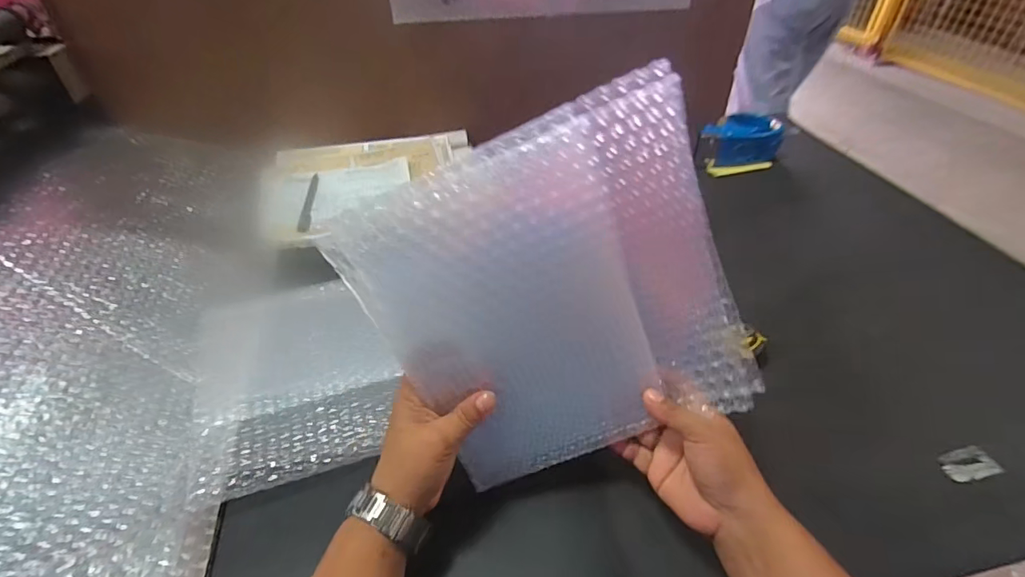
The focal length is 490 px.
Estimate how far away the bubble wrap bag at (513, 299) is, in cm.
34.5
